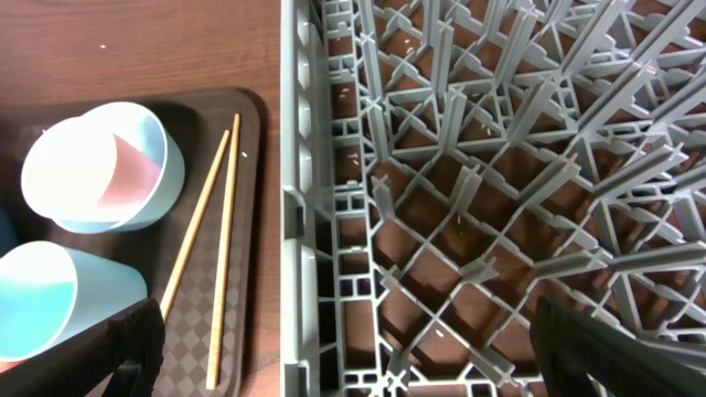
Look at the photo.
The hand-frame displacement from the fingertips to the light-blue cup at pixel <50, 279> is 23 centimeters to the left, 10 centimeters down and 15 centimeters forward.
